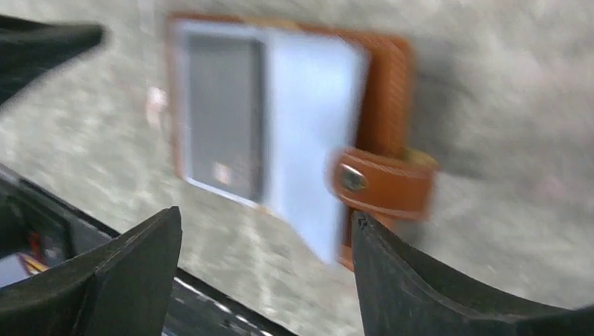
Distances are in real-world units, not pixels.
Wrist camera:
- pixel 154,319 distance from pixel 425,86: 13.0 cm
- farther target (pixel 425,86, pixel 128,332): pixel 425,86
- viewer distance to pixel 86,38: 20.7 cm
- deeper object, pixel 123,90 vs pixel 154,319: pixel 123,90
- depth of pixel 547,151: 15.3 cm
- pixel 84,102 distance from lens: 33.1 cm
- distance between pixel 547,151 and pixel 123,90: 25.9 cm
